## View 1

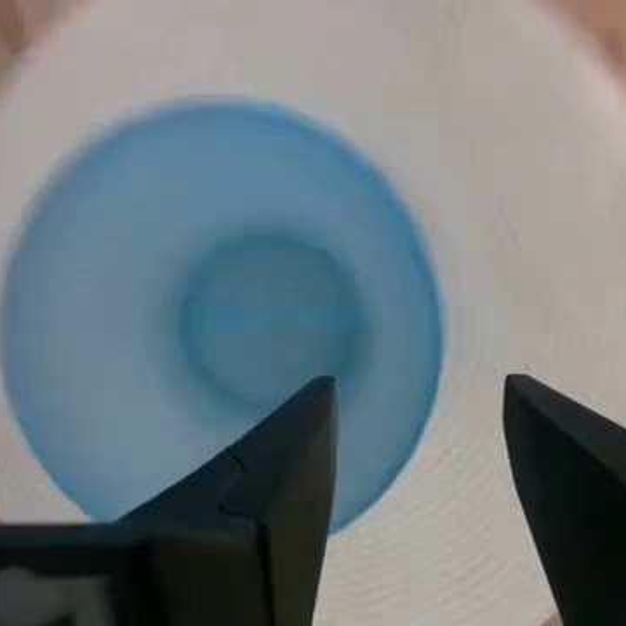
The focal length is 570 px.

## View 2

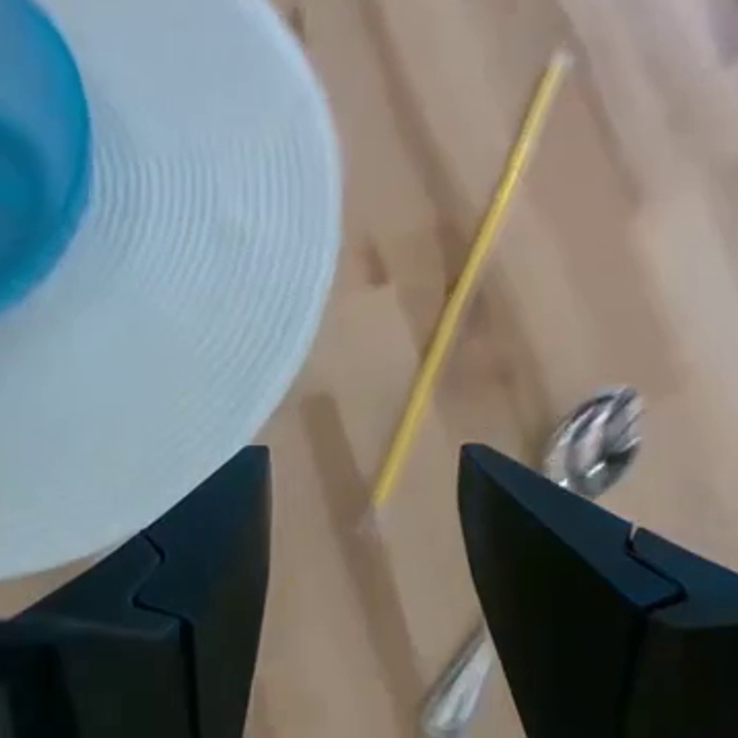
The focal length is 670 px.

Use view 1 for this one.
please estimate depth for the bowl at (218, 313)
~28.1cm
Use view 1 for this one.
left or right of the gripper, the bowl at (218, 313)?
Left
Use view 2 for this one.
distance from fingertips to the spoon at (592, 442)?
~25.6cm
